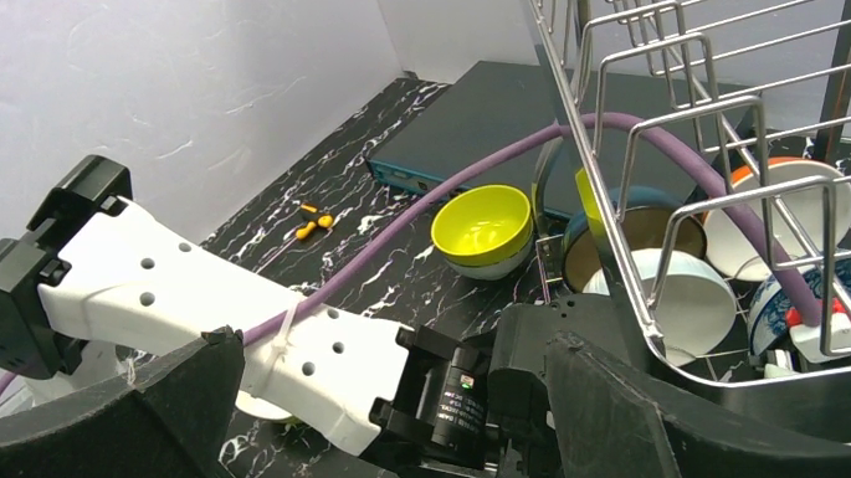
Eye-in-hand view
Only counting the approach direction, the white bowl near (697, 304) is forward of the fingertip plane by 16.4 centimeters.
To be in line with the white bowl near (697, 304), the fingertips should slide 22.6 centimeters to the right.
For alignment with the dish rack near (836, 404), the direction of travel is right.
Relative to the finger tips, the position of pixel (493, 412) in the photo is lower.
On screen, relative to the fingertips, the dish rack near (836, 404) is lower.
